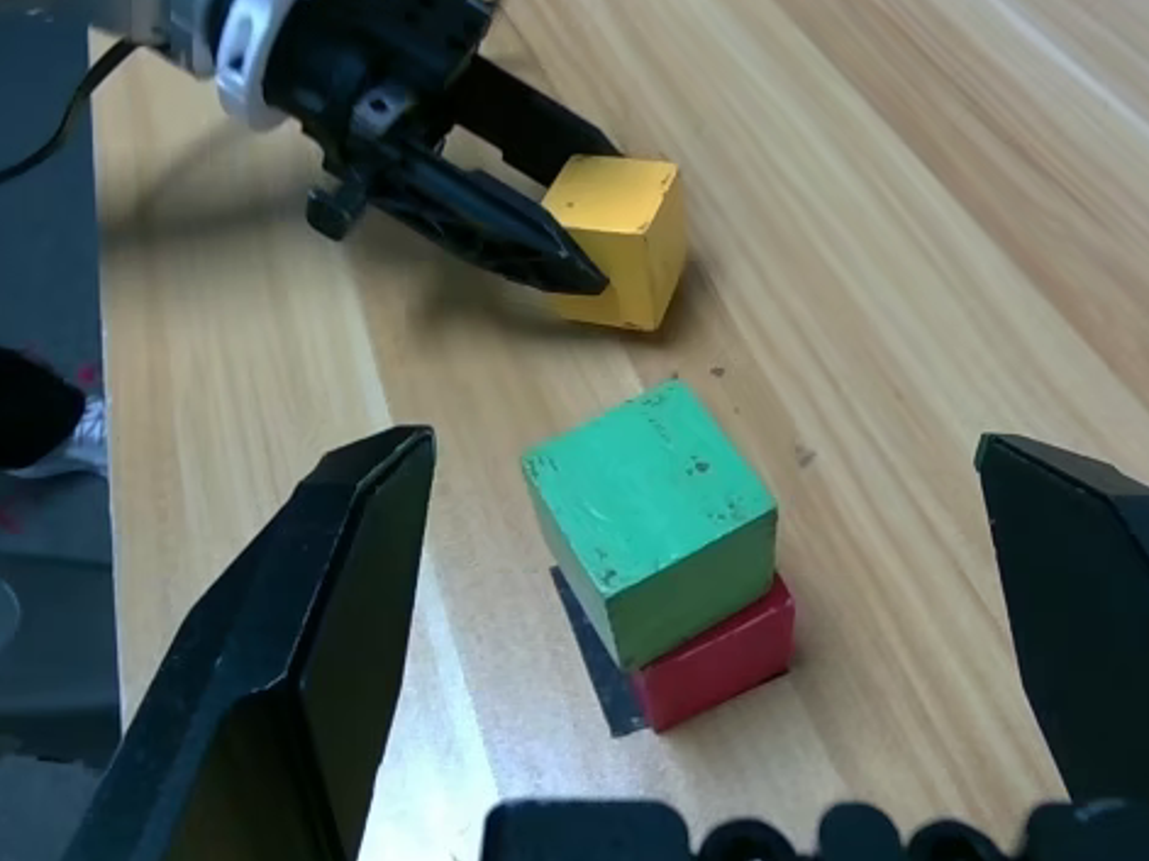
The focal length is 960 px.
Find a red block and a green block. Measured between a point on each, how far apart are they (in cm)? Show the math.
Red block: at (745, 650), depth ≈ 23.0 cm
Green block: at (652, 508), depth ≈ 19.8 cm
Offset in the image plane ≈ 4.4 cm
Depth offset = 23.0 - 19.8 = 3.2 cm
Distance = √(offset in the image plane² + depth offset²) = √(4.4² + 3.2²) = 5.4 cm
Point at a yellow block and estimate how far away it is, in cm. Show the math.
Location: (620, 203)
Edge pixels: (614, 159), (614, 325)
Size in the image = 325 - 159 = 166 px
Physical size ≈ 5.3 cm
Distance from the camera = focal length · physical size / size in the image = 960 · 5.3 / 166 = 30.7 cm
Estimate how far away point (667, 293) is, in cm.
31.7
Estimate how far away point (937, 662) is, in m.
0.249
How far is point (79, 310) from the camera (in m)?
1.349
